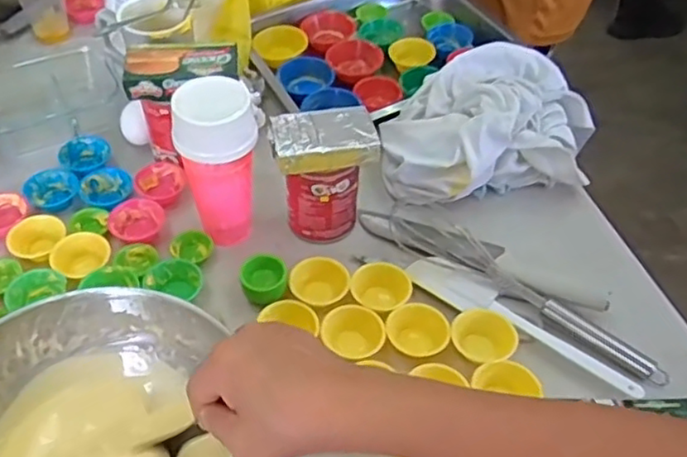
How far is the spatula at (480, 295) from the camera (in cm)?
59.3
